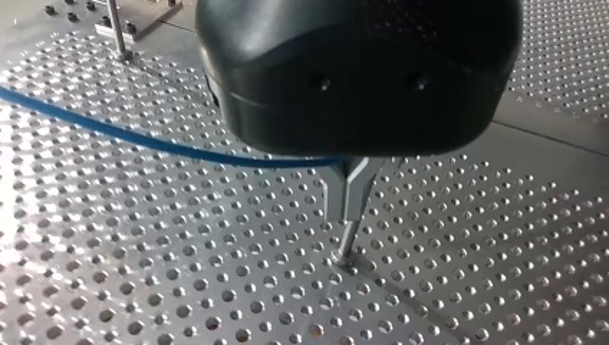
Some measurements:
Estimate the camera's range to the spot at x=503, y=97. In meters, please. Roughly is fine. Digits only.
0.48
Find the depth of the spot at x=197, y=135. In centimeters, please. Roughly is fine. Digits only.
38
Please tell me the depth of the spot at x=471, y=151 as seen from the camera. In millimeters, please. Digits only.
408
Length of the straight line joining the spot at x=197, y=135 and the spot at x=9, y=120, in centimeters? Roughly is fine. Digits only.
16
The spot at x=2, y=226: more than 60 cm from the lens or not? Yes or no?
No
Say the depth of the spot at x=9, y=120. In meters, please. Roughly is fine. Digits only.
0.37
